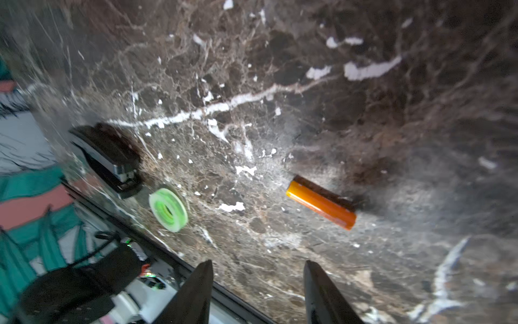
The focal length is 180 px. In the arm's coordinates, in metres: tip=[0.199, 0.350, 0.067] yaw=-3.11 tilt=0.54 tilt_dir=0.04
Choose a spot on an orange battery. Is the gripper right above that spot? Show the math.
Orange battery: pixel (299, 192)
Where the gripper would land: (291, 210)
Offset right in the picture ≈ 0.007 m
Offset up in the picture ≈ 0.022 m
Picture right, in the arm's axes = (cos(yaw), sin(yaw)) = (cos(-3.11), sin(-3.11)) = (-1.000, -0.032)
Picture up, in the arm's axes = (-sin(yaw), cos(yaw)) = (0.032, -1.000)
Move = offset right · picture right + offset up · picture up = 0.007 · (-1.000, -0.032) + 0.022 · (0.032, -1.000) = (-0.006, -0.022) m
New position = tip + move = (0.199, 0.350) + (-0.006, -0.022) = (0.193, 0.328) m
Distance to move = √((-0.006)² + (-0.022)²) = 0.023 m
Lined up (within 0.02 m)? 0.023 ≥ 0.02, so no
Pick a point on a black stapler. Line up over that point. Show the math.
Black stapler: pixel (110, 158)
Where the gripper would land: (291, 210)
Offset right in the picture ≈ -0.192 m
Offset up in the picture ≈ 0.009 m
Picture right, in the arm's axes = (cos(yaw), sin(yaw)) = (cos(-3.11), sin(-3.11)) = (-1.000, -0.032)
Picture up, in the arm's axes = (-sin(yaw), cos(yaw)) = (0.032, -1.000)
Move = offset right · picture right + offset up · picture up = -0.192 · (-1.000, -0.032) + 0.009 · (0.032, -1.000) = (0.192, -0.003) m
New position = tip + move = (0.199, 0.350) + (0.192, -0.003) = (0.391, 0.347) m
Distance to move = √(0.192² + (-0.003)²) = 0.192 m
Lined up to begin with (within 0.02 m)? 0.192 ≥ 0.02, so no
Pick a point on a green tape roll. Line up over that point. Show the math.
Green tape roll: pixel (177, 214)
Where the gripper would land: (291, 210)
Offset right in the picture ≈ -0.125 m
Offset up in the picture ≈ -0.047 m
Picture right, in the arm's axes = (cos(yaw), sin(yaw)) = (cos(-3.11), sin(-3.11)) = (-1.000, -0.032)
Picture up, in the arm's axes = (-sin(yaw), cos(yaw)) = (0.032, -1.000)
Move = offset right · picture right + offset up · picture up = -0.125 · (-1.000, -0.032) + (-0.047) · (0.032, -1.000) = (0.123, 0.051) m
New position = tip + move = (0.199, 0.350) + (0.123, 0.051) = (0.322, 0.401) m
Distance to move = √(0.123² + 0.051²) = 0.133 m
Lined up to begin with (within 0.02 m)? 0.133 ≥ 0.02, so no
